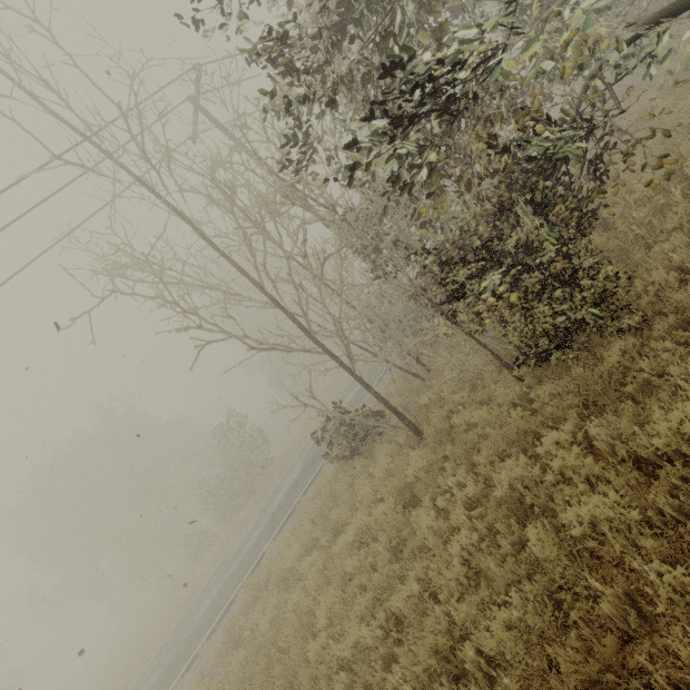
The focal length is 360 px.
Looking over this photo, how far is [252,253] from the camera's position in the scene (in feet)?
27.7

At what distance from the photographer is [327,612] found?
21.5 feet

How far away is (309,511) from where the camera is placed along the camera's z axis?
11.6 metres

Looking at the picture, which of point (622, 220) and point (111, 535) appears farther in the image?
point (111, 535)

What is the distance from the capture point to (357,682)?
500cm

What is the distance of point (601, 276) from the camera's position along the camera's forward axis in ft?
16.0

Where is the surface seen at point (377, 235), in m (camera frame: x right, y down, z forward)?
(0.75, -2.51, 8.14)

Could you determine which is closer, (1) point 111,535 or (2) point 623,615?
(2) point 623,615

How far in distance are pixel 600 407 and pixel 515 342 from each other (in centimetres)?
154

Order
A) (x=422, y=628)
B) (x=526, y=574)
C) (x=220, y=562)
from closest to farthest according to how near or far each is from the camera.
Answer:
(x=526, y=574)
(x=422, y=628)
(x=220, y=562)

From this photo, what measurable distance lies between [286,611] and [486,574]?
5.90 m

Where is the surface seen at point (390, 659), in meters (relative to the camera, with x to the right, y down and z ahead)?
(0.64, 4.48, 5.09)

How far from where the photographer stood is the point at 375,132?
6.02 meters

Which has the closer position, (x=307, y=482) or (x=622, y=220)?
(x=622, y=220)

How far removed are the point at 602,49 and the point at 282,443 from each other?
3119cm

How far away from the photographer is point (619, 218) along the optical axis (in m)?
7.80

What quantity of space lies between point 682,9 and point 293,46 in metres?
5.59

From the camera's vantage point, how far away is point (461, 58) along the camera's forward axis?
3.73 metres

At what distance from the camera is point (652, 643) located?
3.02 meters

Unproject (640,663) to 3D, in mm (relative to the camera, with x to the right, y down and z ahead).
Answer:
(2459, 2655, 2981)

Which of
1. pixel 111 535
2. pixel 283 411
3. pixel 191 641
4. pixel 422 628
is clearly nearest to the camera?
pixel 422 628
